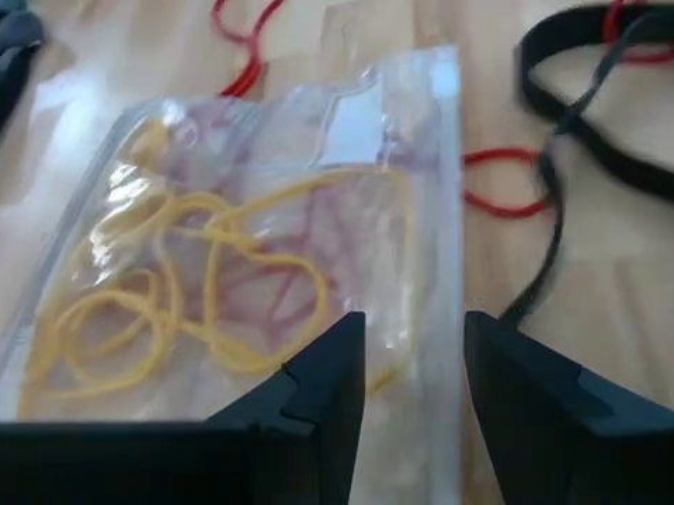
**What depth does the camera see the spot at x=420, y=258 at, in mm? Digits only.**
135

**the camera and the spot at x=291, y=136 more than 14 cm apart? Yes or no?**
Yes

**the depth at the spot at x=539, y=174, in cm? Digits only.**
13.6

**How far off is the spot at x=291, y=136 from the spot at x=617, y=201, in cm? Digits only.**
11.9

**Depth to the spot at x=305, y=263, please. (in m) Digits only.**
0.150

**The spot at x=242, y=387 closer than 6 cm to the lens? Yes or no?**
No

